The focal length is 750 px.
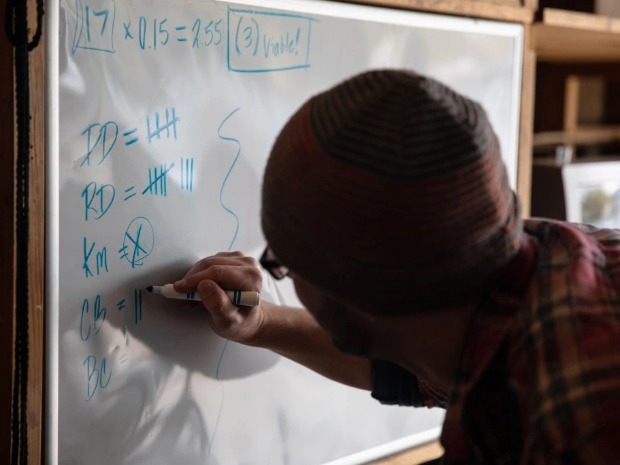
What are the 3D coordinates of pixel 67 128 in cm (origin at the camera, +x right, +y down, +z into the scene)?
(-28, -12, 88)

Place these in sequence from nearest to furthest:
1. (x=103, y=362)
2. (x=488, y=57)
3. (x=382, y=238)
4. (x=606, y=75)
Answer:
(x=382, y=238), (x=103, y=362), (x=488, y=57), (x=606, y=75)

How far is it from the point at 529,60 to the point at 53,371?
3.41ft

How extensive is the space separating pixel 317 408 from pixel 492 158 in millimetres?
668

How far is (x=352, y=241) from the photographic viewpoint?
0.62m

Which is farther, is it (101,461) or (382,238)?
(101,461)

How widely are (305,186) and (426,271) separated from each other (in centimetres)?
12

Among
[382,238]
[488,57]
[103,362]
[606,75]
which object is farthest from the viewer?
[606,75]

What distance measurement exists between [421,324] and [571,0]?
1.37m

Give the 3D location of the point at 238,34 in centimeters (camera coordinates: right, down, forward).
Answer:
(-10, -27, 103)

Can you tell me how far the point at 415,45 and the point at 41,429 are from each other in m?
0.81

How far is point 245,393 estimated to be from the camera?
1100 millimetres

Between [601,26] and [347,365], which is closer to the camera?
[347,365]

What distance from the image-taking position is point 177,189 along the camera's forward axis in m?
1.00

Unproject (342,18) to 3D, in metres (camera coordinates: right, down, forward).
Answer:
(0.05, -0.32, 1.13)

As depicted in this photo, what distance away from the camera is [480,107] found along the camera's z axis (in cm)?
67

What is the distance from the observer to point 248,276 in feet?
3.30

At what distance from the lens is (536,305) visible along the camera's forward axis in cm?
64

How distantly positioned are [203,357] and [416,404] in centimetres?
30

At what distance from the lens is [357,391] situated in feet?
4.04

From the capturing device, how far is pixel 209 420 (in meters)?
1.06

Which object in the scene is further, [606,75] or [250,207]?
[606,75]

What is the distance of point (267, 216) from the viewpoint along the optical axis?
68cm
